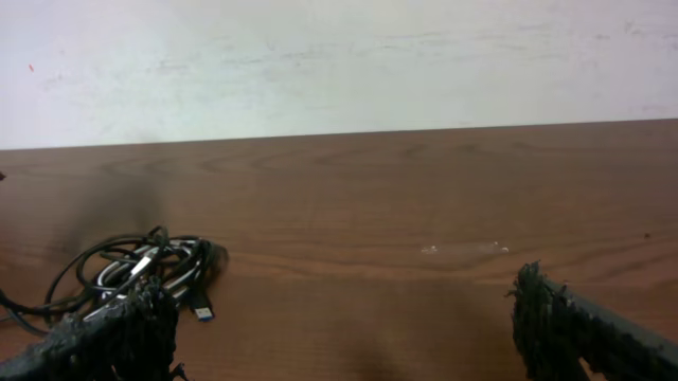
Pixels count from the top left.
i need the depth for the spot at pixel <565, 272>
Its depth is about 30.5 centimeters.
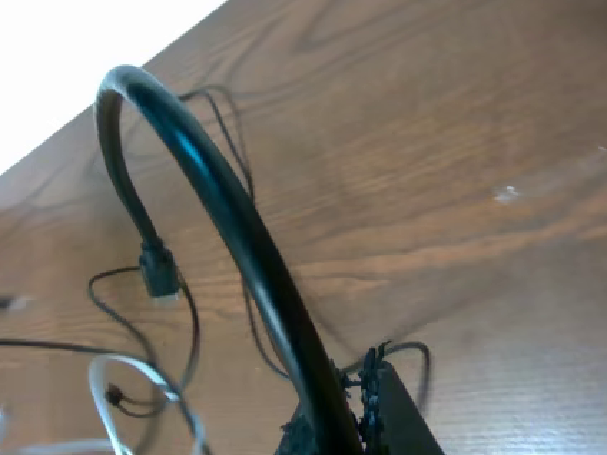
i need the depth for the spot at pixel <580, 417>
Its depth is about 27.7 centimeters.
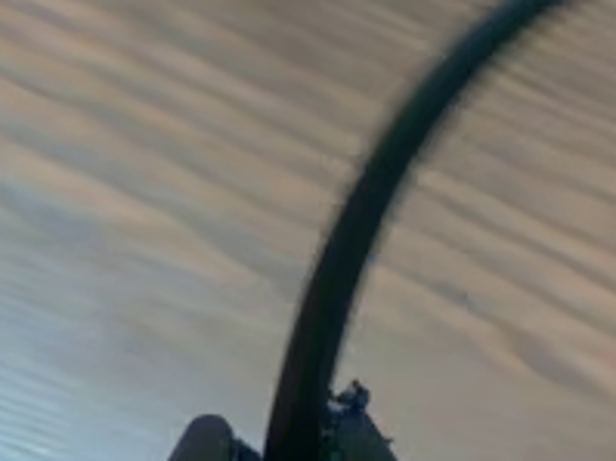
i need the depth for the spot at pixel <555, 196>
Its depth is about 33.8 centimeters.
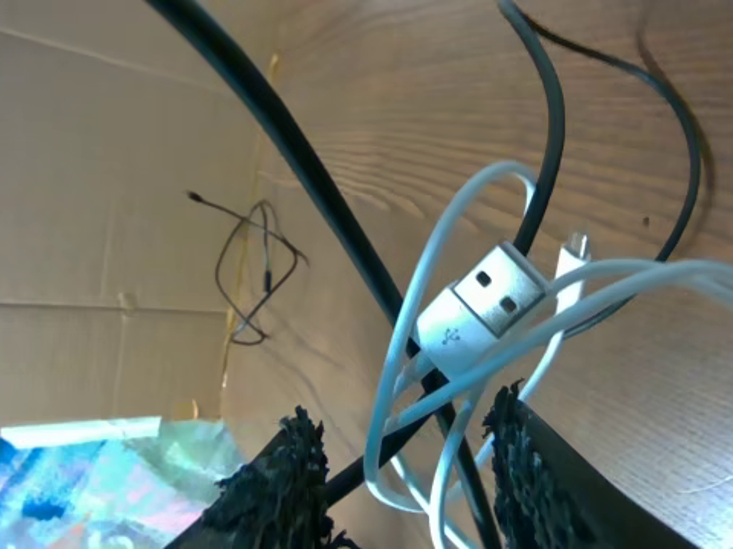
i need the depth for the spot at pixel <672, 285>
Its depth is about 25.5 centimeters.
